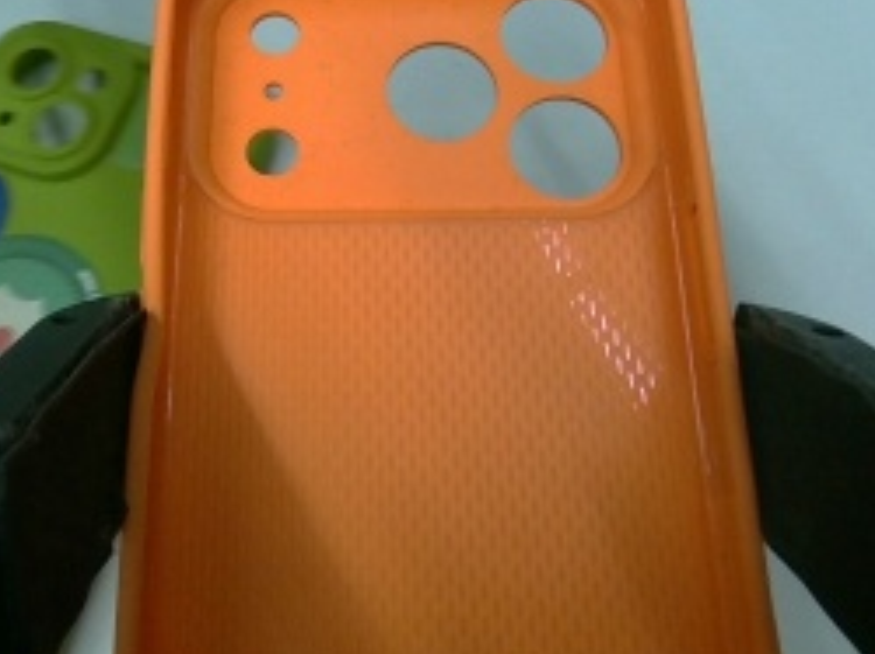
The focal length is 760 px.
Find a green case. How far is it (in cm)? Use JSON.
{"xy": [8, 239], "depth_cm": 17.1}
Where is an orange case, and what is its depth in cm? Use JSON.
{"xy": [442, 522], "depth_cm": 8.6}
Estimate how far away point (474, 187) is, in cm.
9.8
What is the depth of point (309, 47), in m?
0.103
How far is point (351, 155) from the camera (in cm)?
9.9
